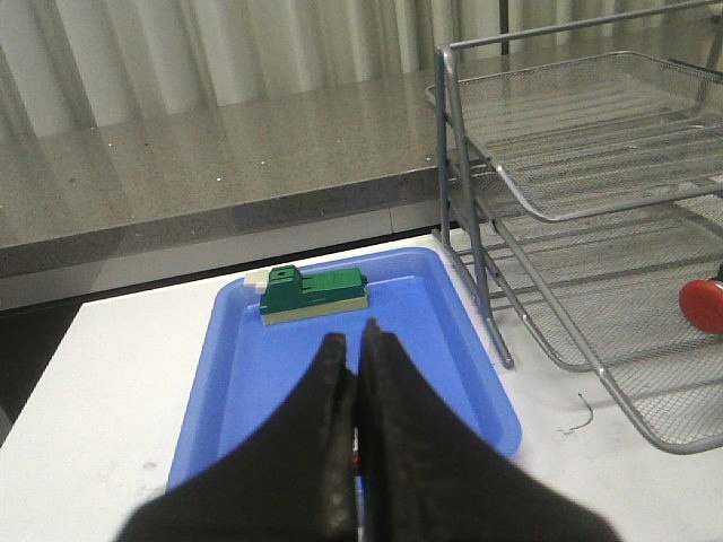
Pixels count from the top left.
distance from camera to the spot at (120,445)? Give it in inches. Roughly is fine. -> approximately 19 inches
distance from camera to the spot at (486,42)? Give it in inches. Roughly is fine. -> approximately 20 inches
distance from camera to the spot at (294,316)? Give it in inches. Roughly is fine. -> approximately 24 inches
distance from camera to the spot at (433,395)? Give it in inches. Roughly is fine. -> approximately 4 inches
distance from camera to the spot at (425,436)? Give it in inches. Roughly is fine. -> approximately 3 inches
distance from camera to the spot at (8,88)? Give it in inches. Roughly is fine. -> approximately 47 inches
